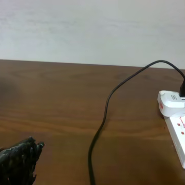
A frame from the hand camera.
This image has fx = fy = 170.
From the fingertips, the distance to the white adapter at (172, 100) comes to 27.0 centimetres.
